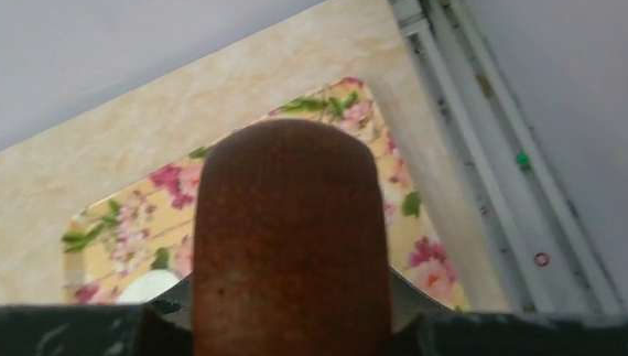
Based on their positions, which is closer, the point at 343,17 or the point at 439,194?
the point at 439,194

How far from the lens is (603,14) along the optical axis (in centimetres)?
18.5

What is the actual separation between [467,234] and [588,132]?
0.312ft

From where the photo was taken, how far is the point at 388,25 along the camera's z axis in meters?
0.392

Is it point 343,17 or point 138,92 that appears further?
point 138,92

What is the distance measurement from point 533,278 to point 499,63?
0.167m

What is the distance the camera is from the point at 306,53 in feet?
1.358

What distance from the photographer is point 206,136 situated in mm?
422

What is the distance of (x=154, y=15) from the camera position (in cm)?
41.3

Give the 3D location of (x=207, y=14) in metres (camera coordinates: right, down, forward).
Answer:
(-0.096, -0.148, 0.423)

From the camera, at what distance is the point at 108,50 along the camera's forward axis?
43.6 centimetres

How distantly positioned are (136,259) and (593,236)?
1.112 feet

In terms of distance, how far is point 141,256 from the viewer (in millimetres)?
394

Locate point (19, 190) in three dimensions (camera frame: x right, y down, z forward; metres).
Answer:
(-0.304, 0.012, 0.489)

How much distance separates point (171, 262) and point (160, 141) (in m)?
0.121

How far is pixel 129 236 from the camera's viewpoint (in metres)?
0.406

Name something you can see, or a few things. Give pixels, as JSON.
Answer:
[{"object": "wooden handle", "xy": [291, 235]}]
